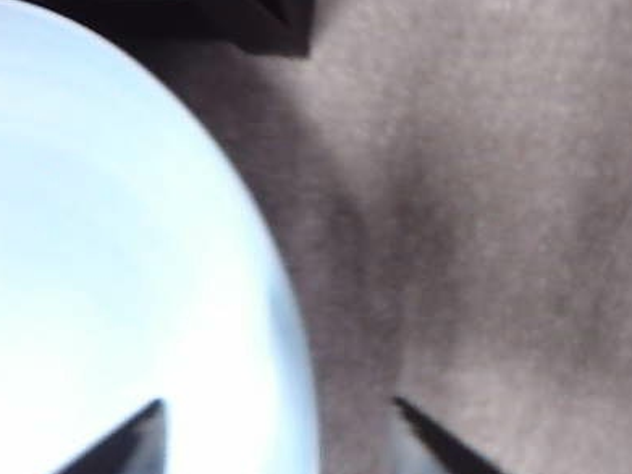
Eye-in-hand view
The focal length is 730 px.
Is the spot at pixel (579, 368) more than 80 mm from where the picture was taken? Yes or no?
Yes
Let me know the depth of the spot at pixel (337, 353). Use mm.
Somewhere near 166 mm.
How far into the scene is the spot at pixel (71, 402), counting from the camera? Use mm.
It's roughly 181 mm from the lens.
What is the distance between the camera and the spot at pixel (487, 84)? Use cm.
Close to 16.1 cm.
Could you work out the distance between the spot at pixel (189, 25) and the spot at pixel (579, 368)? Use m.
Around 0.113 m.
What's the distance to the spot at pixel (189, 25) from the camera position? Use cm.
Looks like 16.8 cm.
